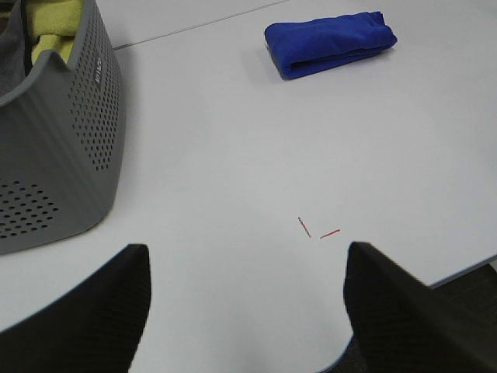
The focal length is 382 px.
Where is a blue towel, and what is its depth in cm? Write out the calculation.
Location: (330, 42)
Opposite edges: (270, 54), (386, 25)
Size in the image = √((386 − 270)² + (54 − 25)²) = 120 px
Real size ≈ 17.1 cm
Depth = focal length × real size ÷ size in the image = 382 × 17.1 ÷ 120 = 54.4 cm
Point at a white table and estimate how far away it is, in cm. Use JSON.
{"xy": [234, 155], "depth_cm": 49.2}
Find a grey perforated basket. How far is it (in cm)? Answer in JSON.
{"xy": [58, 149], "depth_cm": 34.0}
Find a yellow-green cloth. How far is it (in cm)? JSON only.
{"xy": [54, 23], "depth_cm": 46.2}
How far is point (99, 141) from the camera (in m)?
0.428
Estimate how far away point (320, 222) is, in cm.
41.7
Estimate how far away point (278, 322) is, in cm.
35.3
